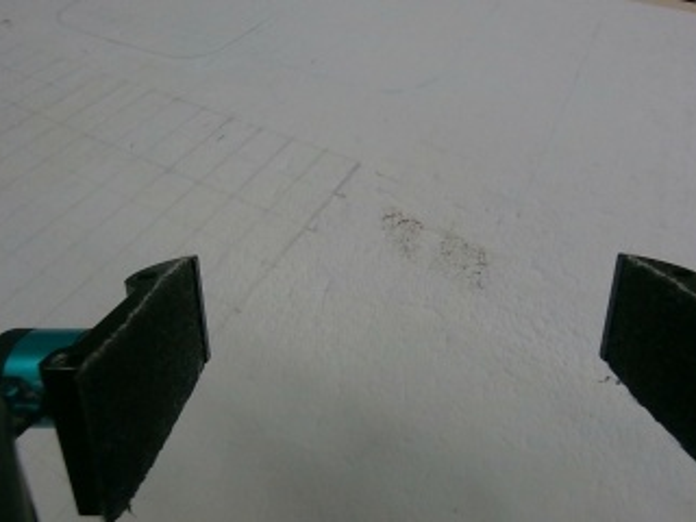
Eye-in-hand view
[INFO] camera range to pixel x=253, y=436 (mm): 145
[INFO] d(pixel x=616, y=207, pixel x=212, y=423) (mm): 185
[INFO] dist pixel x=301, y=22 to pixel x=253, y=436 (mm): 280
